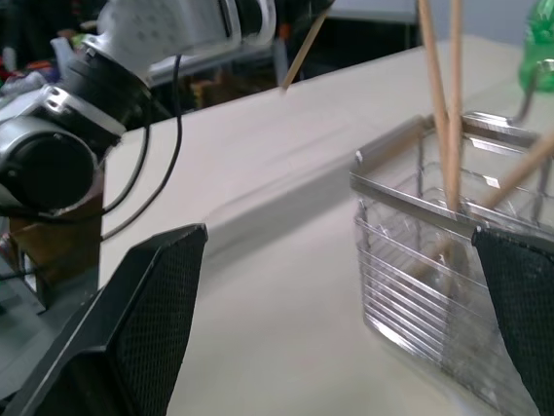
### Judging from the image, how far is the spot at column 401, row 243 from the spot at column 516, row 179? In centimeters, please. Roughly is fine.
7 centimeters

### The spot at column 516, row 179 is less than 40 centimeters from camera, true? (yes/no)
yes

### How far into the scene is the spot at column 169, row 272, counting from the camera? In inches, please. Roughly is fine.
3 inches

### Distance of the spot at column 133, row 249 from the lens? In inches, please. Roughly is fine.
3 inches

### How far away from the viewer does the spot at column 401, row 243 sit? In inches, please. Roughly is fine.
8 inches

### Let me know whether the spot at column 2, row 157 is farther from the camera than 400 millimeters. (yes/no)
no

